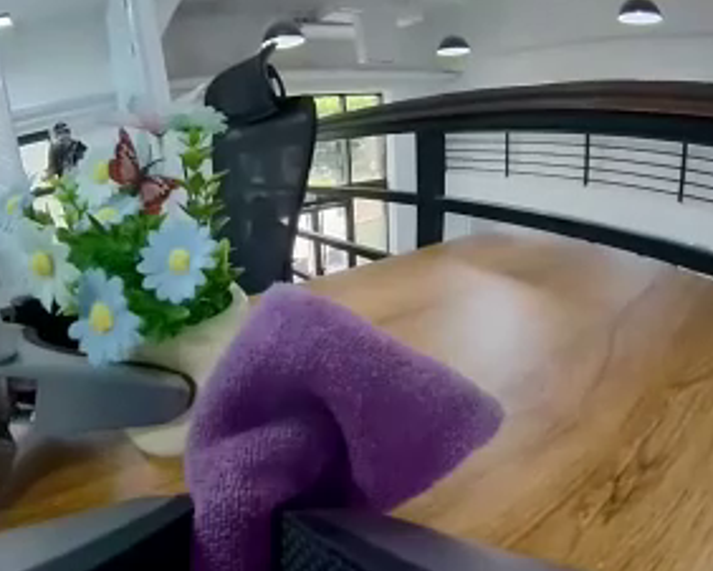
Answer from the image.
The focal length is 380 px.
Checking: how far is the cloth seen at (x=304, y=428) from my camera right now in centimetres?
10.0 centimeters.
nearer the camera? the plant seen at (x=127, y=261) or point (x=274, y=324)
Point (x=274, y=324).
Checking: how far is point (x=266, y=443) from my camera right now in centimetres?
9.5 centimeters.
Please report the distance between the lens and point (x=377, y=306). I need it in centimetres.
38.1 centimeters.
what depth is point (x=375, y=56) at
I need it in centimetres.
499.2 centimeters.
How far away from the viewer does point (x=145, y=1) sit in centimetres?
194.1 centimeters.
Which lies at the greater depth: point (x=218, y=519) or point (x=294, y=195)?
Point (x=294, y=195).
